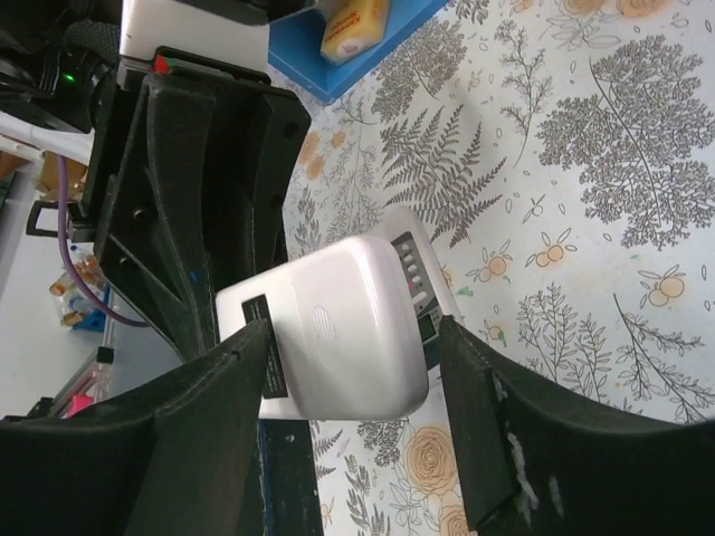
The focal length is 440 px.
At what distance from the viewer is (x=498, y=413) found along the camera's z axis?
8.1 cm

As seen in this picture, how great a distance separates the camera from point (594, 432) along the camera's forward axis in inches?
1.93

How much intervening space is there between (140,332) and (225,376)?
0.705 m

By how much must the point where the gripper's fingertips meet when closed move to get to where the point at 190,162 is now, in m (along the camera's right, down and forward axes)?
(-0.060, -0.060, 0.011)

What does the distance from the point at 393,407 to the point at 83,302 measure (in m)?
2.394

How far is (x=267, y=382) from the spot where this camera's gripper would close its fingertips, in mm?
37

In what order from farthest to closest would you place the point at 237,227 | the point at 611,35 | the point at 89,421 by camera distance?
the point at 611,35, the point at 237,227, the point at 89,421

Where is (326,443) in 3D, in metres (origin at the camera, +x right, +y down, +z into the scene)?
(-0.024, 0.132, 0.339)

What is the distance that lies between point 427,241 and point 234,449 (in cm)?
24.0

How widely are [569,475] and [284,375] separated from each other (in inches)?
4.23

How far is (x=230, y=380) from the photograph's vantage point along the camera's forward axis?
0.327 ft

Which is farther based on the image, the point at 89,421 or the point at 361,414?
the point at 361,414

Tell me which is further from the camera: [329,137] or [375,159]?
[329,137]

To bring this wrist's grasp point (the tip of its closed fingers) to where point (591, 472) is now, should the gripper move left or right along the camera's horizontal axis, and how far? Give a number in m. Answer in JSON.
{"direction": "right", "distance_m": 0.029}

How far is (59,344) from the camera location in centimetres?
217.1

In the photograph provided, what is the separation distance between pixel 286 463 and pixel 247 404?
0.945ft

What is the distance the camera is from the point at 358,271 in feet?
0.404

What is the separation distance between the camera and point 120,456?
2.12 inches

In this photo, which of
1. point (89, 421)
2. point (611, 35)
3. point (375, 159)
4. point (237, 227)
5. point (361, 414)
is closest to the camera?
point (89, 421)

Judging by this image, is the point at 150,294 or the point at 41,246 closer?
the point at 150,294

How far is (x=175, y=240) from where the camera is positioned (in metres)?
0.167

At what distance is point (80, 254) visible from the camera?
2229 mm

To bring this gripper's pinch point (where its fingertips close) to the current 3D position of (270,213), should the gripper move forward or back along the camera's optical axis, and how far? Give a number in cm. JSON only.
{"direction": "forward", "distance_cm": 4.5}

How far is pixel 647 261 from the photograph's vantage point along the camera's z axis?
21.8 centimetres

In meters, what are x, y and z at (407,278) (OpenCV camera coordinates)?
(0.034, 0.004, 0.307)

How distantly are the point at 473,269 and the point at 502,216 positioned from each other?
4.0 centimetres

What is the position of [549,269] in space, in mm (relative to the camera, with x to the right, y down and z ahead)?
(111, -2, 253)
